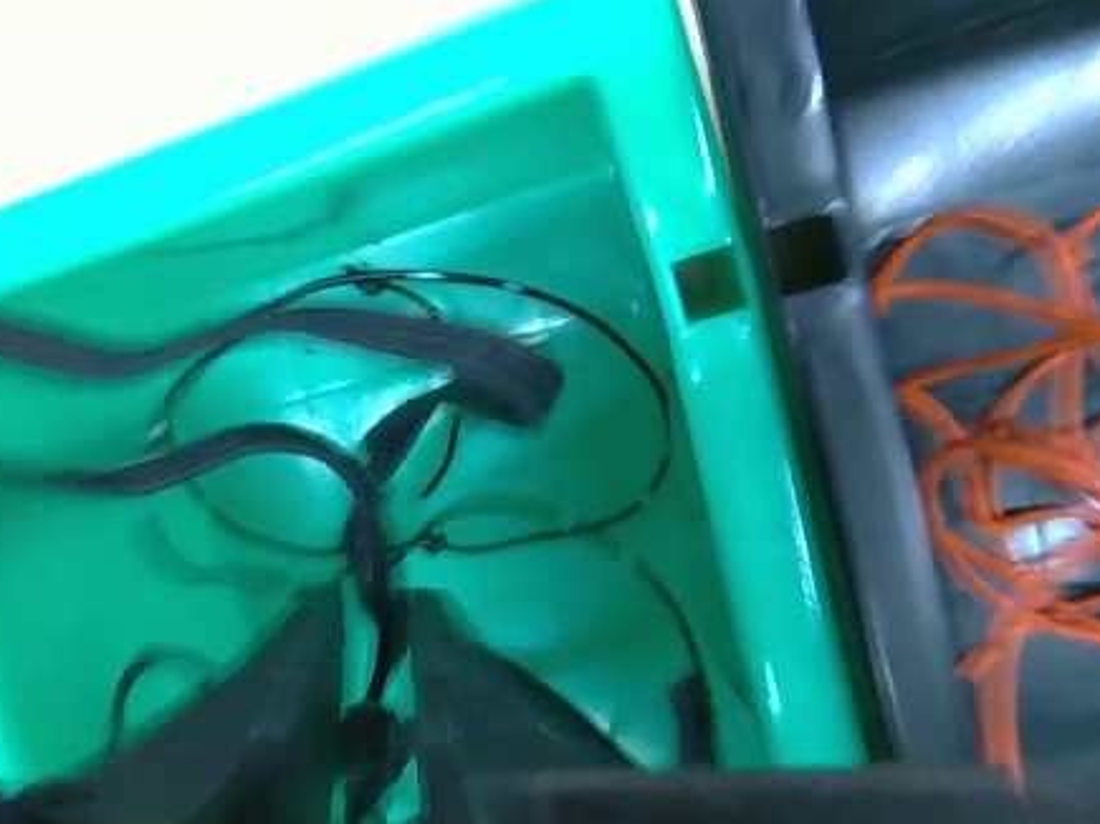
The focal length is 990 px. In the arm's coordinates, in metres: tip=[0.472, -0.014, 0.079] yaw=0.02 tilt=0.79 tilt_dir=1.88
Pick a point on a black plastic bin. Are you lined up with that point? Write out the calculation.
Black plastic bin: pixel (990, 56)
Spot straight below the gripper: (455, 541)
Offset right in the image ≈ 0.090 m
Offset up in the image ≈ 0.084 m
Image right, in the arm's axes = (cos(yaw), sin(yaw)) = (cos(0.02), sin(0.02)) = (1.000, 0.020)
Image up, in the arm's axes = (-sin(yaw), cos(yaw)) = (-0.020, 1.000)
Move = offset right × image right + offset up × image up = 0.090 × (1.000, 0.020) + 0.084 × (-0.020, 1.000) = (0.088, 0.086) m
Target = tip + move = (0.472, -0.014) + (0.088, 0.086) = (0.560, 0.072) m
Distance to move = √(0.088² + 0.086²) = 0.123 m
Lined up (within 0.02 m)? 0.123 ≥ 0.02, so no
